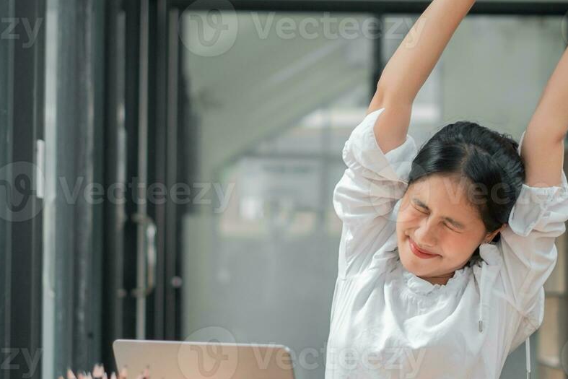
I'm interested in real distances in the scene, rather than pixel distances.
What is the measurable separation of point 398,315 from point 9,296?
3.66 ft

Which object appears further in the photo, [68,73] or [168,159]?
[168,159]

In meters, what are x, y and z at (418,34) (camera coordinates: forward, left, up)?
(1.80, -0.21, 0.25)

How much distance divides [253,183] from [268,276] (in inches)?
19.9

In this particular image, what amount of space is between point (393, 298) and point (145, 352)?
0.49m

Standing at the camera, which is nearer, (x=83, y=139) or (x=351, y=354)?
(x=351, y=354)

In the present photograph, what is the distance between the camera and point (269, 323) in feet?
19.3

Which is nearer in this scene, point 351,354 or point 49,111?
point 351,354

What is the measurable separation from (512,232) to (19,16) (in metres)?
1.32

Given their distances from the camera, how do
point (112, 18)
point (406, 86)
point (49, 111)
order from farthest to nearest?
point (112, 18)
point (49, 111)
point (406, 86)

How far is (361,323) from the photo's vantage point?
182 cm

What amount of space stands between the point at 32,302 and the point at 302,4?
3.62 meters

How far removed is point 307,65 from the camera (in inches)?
235

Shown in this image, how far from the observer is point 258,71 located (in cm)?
596

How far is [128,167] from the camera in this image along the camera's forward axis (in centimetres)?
468

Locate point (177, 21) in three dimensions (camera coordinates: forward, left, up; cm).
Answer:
(597, 57, 90)

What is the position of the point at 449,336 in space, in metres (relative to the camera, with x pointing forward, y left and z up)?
(1.76, -0.26, -0.23)

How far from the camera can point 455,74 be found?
5905mm

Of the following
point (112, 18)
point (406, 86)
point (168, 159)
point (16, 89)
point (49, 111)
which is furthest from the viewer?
point (168, 159)

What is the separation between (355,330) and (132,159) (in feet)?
9.98

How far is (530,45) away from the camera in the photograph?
5.91 metres

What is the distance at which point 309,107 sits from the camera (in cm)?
597

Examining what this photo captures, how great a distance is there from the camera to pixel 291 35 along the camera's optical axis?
19.6 feet
